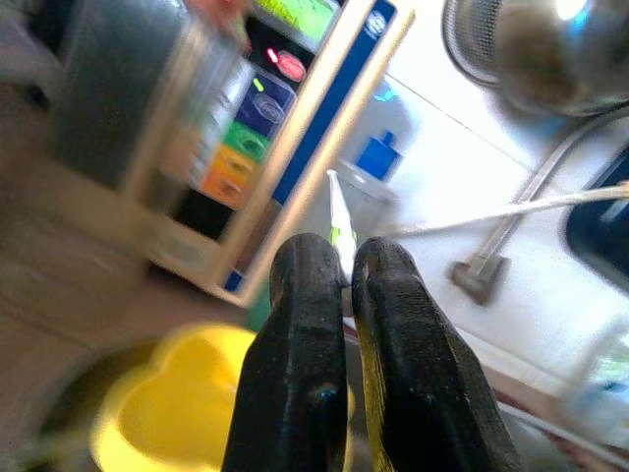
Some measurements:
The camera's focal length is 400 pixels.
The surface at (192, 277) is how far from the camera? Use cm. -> 32.6 cm
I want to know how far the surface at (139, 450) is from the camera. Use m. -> 0.149 m
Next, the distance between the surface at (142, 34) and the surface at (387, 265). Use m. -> 0.202 m
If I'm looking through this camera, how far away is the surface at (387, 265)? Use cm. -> 8.4 cm
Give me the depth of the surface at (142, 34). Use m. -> 0.211 m
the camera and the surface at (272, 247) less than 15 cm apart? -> no
